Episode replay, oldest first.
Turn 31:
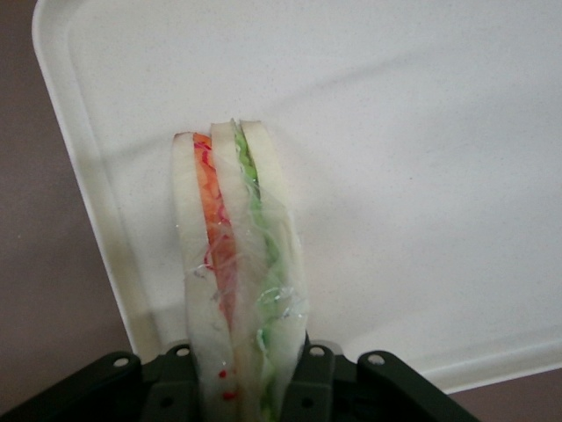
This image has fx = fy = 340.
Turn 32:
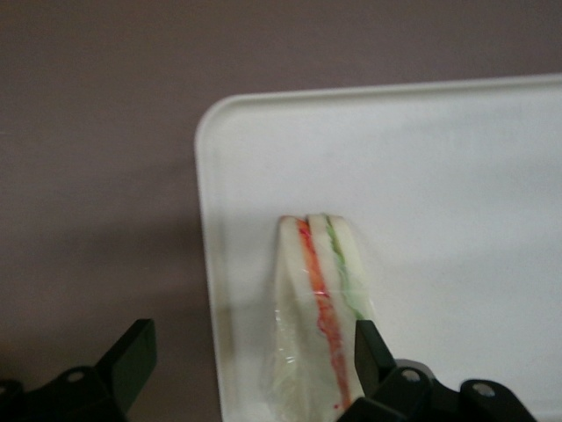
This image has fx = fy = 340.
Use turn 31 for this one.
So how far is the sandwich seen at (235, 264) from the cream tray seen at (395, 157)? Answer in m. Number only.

0.117

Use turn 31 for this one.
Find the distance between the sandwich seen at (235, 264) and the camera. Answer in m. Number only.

0.123

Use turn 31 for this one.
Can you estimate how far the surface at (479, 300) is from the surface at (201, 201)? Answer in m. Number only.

0.177

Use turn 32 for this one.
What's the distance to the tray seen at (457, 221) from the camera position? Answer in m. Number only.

0.253

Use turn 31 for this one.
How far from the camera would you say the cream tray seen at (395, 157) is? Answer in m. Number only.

0.191

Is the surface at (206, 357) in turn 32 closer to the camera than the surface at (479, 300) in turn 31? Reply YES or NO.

NO

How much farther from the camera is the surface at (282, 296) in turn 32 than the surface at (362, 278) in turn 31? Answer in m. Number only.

0.039

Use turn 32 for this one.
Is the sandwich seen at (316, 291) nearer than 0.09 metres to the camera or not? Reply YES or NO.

NO

